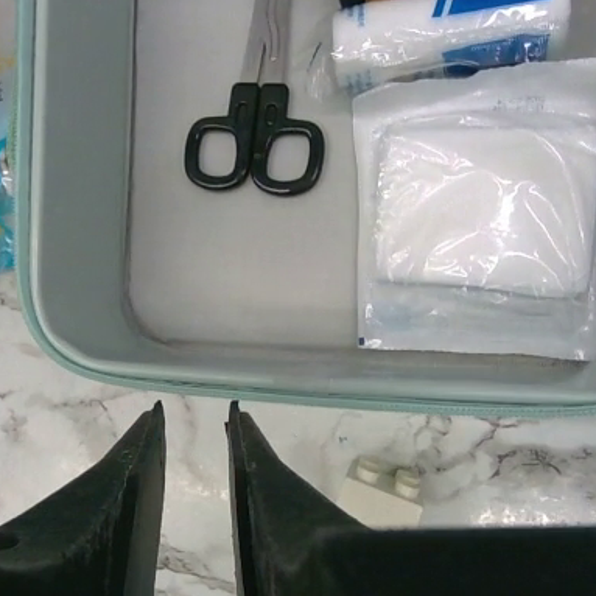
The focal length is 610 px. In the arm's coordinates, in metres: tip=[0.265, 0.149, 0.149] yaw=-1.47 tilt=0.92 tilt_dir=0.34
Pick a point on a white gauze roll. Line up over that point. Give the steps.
White gauze roll: pixel (508, 17)
Spot straight below the gripper: (249, 406)
Error right in the image ≈ 0.086 m
Error up in the image ≈ 0.135 m
Image right, in the arm's axes = (cos(yaw), sin(yaw)) = (cos(-1.47), sin(-1.47)) = (0.101, -0.995)
Image up, in the arm's axes = (-sin(yaw), cos(yaw)) = (0.995, 0.101)
Move = error right × image right + error up × image up = 0.086 × (0.101, -0.995) + 0.135 × (0.995, 0.101) = (0.143, -0.072) m
Goal = tip + move = (0.265, 0.149) + (0.143, -0.072) = (0.408, 0.077) m
Distance to move = √(0.143² + (-0.072)²) = 0.160 m
Lined up before the move (within 0.02 m)? 0.160 ≥ 0.02, so no
